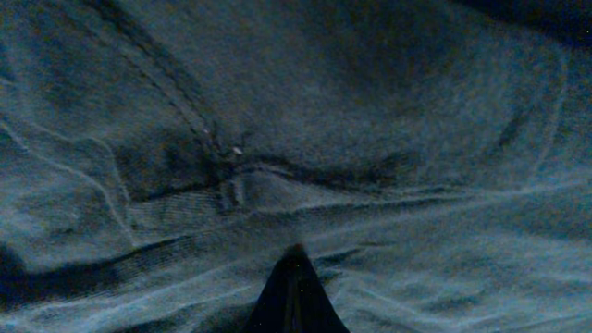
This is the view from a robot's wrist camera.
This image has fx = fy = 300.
Please report the distance between the lens and pixel [265, 310]. Use centimetres. Digits only.
6.2

Give me the range from the camera to pixel [469, 308]. Use centimetres. Digits only.
9.7

Tell which is farther away: pixel [405, 314] or pixel [374, 93].
pixel [405, 314]

For the log: distance between pixel [469, 308] and pixel [307, 294] in centimetres? Digits only.
6.3

Depth reading at pixel [307, 294] in centimetres? Digits only.
6.8

